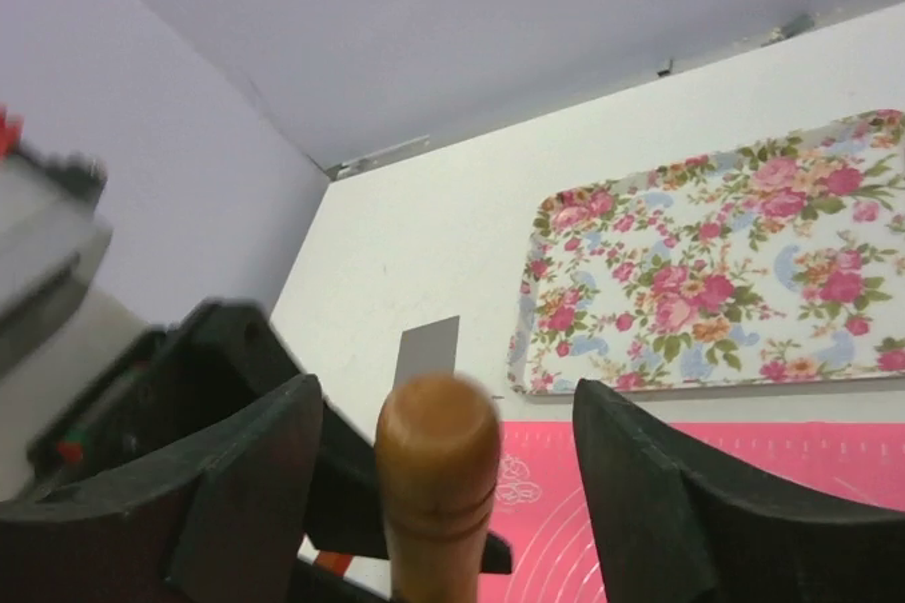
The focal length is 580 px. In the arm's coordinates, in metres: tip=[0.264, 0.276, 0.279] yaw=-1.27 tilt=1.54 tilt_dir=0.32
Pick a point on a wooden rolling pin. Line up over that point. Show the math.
Wooden rolling pin: pixel (435, 427)
Going straight down, the gripper lands at: (718, 592)
Offset right in the picture ≈ 0.011 m, ignoring height (the point only appears left of the landing spot because of the viewpoint)
Offset up in the picture ≈ -0.022 m, ignoring height (the point only appears above the landing spot because of the viewpoint)
Picture right, in the arm's axes = (cos(yaw), sin(yaw)) = (cos(-1.27), sin(-1.27)) = (0.296, -0.955)
Picture up, in the arm's axes = (-sin(yaw), cos(yaw)) = (0.955, 0.296)
Move = offset right * picture right + offset up * picture up = 0.011 * (0.296, -0.955) + (-0.022) * (0.955, 0.296) = (-0.018, -0.017) m
Target = tip + move = (0.264, 0.276) + (-0.018, -0.017) = (0.246, 0.259) m
Length of the move = sqrt((-0.018)^2 + (-0.017)^2) = 0.025 m
Lined up to begin with (within 0.02 m)? 0.025 >= 0.02, so no
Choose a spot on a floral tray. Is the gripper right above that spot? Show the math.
Floral tray: pixel (738, 267)
Going straight down, the gripper lands at: (718, 592)
Offset right in the picture ≈ 0.073 m
Offset up in the picture ≈ 0.212 m
Picture right, in the arm's axes = (cos(yaw), sin(yaw)) = (cos(-1.27), sin(-1.27)) = (0.296, -0.955)
Picture up, in the arm's axes = (-sin(yaw), cos(yaw)) = (0.955, 0.296)
Move = offset right * picture right + offset up * picture up = 0.073 * (0.296, -0.955) + 0.212 * (0.955, 0.296) = (0.224, -0.007) m
Target = tip + move = (0.264, 0.276) + (0.224, -0.007) = (0.488, 0.269) m
Length of the move = sqrt(0.224^2 + (-0.007)^2) = 0.224 m
Lined up (within 0.02 m)? 0.224 >= 0.02, so no
